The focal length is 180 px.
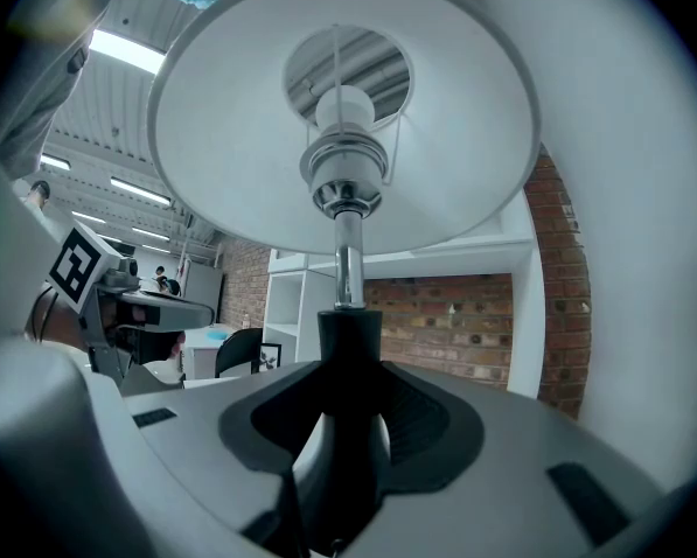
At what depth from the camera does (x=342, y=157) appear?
0.338 feet

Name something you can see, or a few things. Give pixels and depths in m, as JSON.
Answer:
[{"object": "chrome stem", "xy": [349, 257], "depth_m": 0.110}]

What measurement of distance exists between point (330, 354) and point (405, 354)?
0.675 metres

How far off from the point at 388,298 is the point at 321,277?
0.998 ft

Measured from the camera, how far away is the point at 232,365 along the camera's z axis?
27.35 inches

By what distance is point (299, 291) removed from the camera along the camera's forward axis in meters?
0.922

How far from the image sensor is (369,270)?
1.977 feet

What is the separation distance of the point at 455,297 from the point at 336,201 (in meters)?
0.643

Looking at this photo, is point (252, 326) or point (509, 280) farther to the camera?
point (252, 326)

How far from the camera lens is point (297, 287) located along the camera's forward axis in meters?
0.915

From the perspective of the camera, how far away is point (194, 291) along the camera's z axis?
6.367 feet

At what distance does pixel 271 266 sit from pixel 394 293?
59.1 cm

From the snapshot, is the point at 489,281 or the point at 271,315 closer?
the point at 489,281

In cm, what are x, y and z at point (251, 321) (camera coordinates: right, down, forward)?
(-93.1, 40.8, 155.3)

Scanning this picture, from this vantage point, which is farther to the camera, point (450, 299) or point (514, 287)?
point (450, 299)

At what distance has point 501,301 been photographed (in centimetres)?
49.1

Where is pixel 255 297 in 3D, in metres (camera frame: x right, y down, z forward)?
(-0.899, 0.174, 1.585)

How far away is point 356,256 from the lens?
0.111m
